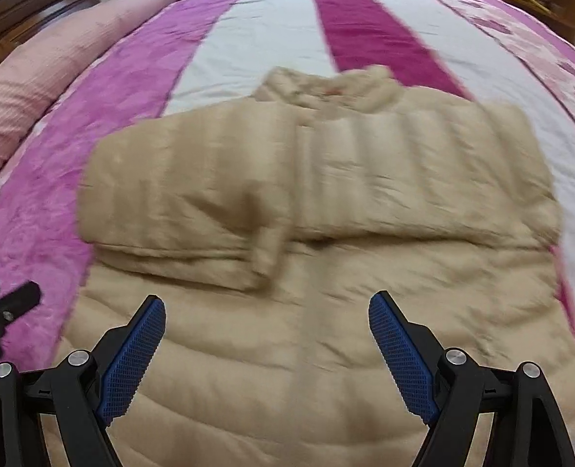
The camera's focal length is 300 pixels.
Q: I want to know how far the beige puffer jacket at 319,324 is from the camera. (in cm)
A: 18.8 cm
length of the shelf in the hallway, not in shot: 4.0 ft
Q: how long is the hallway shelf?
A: 4.0 ft
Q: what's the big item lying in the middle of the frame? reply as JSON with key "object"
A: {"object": "beige puffer jacket"}
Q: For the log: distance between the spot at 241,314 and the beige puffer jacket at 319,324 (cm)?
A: 5.5 cm
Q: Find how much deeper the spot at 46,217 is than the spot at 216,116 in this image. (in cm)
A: 11.0 cm
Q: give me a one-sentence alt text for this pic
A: A partly folded beige puffer garment lies on a pink and white striped cloth, with two blue-padded gripper fingers in the foreground.
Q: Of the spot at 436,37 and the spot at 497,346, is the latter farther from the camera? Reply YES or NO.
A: NO
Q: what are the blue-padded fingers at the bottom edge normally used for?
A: They're gripper fingers, used for grasping and holding objects.
